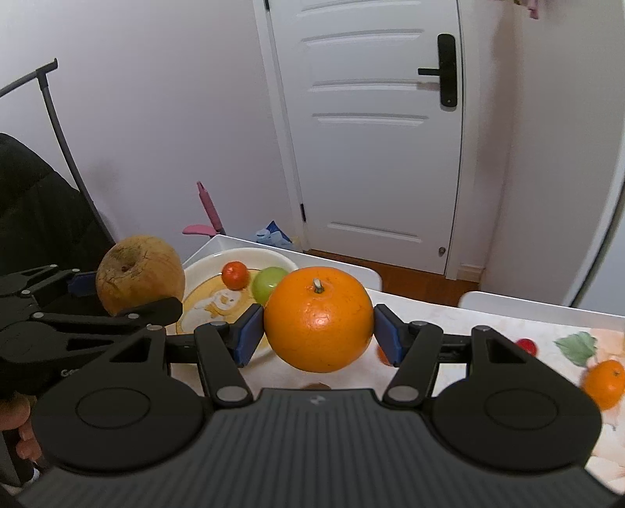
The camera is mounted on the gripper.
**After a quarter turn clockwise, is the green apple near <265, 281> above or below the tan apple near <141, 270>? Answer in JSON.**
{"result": "below"}

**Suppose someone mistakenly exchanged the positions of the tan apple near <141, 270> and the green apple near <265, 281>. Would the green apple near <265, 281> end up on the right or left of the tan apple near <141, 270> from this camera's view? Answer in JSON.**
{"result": "left"}

